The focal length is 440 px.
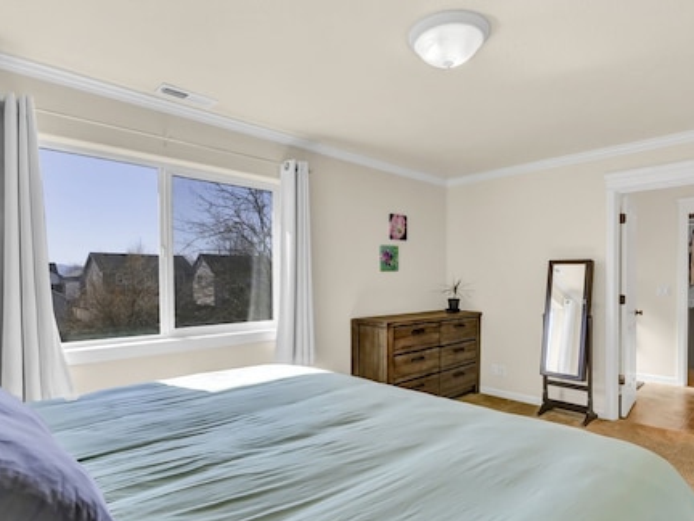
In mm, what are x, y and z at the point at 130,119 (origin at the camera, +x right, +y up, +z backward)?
(-1301, 854, -2760)

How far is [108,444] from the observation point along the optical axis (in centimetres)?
130

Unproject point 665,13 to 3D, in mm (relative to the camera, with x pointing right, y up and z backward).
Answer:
(1336, 1029, -1759)

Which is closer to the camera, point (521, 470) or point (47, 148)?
point (521, 470)

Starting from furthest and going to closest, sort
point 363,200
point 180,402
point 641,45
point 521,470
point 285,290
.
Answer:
point 363,200
point 285,290
point 641,45
point 180,402
point 521,470

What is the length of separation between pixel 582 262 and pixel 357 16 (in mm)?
2949

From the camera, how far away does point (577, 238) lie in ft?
12.5

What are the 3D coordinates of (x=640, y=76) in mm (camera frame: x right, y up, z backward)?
(1618, 1011, -2321)

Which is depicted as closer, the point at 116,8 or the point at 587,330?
the point at 116,8

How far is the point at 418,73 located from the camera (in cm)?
237

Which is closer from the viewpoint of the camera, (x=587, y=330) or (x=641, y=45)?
(x=641, y=45)

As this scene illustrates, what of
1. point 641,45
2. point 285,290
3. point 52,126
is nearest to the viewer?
point 641,45

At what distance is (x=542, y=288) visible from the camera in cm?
407

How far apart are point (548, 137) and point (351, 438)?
3.01m

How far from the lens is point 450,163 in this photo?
13.8ft

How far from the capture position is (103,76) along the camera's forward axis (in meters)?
2.51

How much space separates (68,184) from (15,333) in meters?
0.92

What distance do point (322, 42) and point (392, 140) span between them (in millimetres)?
1544

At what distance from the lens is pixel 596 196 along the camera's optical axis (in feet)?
12.2

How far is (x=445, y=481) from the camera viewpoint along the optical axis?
3.46 feet

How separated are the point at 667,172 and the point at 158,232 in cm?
381

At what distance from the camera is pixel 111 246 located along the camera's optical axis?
9.19 ft

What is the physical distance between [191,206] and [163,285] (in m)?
0.59
